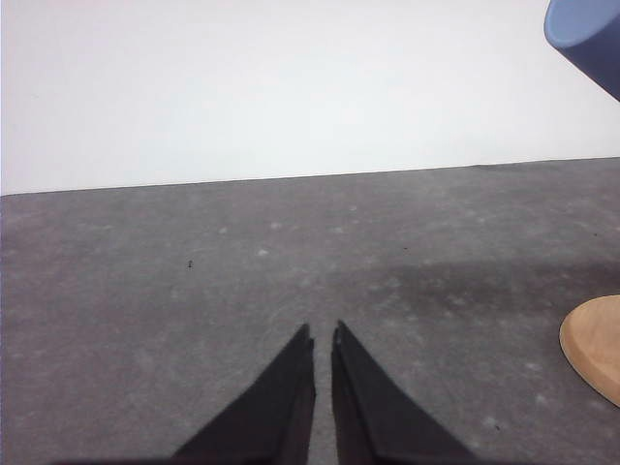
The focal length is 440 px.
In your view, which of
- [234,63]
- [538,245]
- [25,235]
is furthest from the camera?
[234,63]

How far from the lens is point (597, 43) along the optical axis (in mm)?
206

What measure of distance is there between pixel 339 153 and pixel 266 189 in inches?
5.54

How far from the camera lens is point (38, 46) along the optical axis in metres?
0.615

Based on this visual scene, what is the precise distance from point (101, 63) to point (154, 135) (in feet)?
0.391

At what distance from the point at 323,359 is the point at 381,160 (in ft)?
1.587

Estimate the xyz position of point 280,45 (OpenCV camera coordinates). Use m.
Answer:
(-0.062, -0.278, 0.656)

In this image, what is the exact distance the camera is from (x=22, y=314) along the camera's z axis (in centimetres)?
39.4

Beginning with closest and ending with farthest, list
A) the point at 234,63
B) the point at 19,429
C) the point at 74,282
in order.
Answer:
the point at 19,429 → the point at 74,282 → the point at 234,63

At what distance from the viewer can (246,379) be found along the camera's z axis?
315mm

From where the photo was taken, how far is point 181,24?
629 millimetres

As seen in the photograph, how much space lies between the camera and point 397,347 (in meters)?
0.344

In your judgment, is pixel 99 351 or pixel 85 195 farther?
pixel 85 195

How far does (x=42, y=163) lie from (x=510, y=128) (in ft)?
2.492

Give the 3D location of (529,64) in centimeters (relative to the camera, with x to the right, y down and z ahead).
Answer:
(33.5, -27.1, 71.6)

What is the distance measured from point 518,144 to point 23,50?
784 mm

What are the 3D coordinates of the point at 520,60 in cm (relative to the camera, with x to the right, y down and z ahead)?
(31.8, -27.5, 71.1)

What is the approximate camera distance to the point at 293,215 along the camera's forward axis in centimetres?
59.2

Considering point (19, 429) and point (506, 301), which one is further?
point (506, 301)

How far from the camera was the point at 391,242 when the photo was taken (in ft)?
1.679

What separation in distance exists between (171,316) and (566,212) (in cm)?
50.2

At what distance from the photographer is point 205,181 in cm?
72.7

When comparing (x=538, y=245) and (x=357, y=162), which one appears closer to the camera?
(x=538, y=245)
